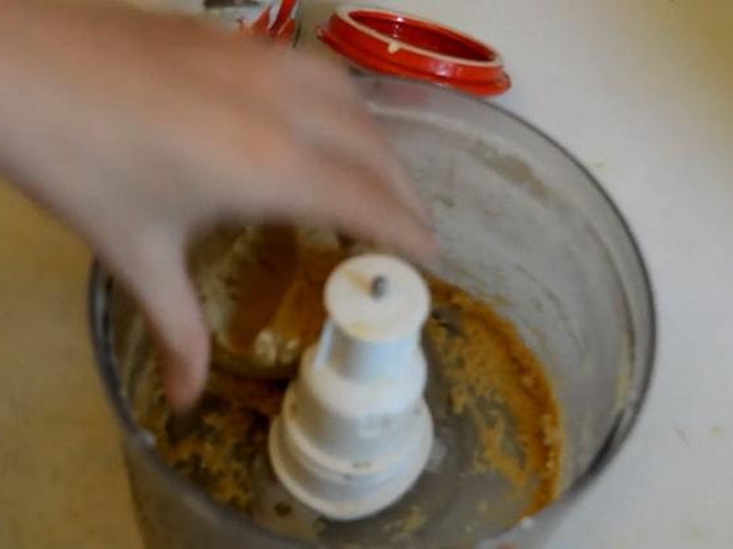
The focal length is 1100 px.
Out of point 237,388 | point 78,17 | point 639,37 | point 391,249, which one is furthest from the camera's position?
point 639,37

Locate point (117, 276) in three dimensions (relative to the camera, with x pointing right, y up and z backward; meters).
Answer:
(-0.06, 0.00, -0.28)

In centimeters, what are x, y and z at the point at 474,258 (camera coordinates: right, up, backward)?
(4, 1, -46)

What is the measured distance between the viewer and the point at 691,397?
0.44 metres

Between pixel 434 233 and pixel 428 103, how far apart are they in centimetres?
6

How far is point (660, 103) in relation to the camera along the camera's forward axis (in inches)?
20.7

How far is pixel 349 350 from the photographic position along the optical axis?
334 millimetres

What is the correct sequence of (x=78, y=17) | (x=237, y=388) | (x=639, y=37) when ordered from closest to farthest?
1. (x=78, y=17)
2. (x=237, y=388)
3. (x=639, y=37)

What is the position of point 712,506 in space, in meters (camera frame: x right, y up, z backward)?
(0.13, -0.09, -0.42)

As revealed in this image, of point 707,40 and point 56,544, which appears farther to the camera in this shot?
point 707,40

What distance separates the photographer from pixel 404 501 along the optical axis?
41cm

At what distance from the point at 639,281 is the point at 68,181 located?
0.20 metres

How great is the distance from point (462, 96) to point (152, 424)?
17 cm

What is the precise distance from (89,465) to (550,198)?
202mm

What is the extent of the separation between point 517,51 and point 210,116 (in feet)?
0.98

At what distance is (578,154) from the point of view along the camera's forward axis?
507 mm

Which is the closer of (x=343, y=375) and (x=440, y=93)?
(x=343, y=375)

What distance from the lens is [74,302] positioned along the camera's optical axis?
0.44m

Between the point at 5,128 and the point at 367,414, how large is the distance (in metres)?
0.15

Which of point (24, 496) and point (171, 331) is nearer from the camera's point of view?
point (171, 331)

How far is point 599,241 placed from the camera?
403 millimetres

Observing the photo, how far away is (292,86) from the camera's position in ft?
0.98

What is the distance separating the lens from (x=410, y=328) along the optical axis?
33 cm
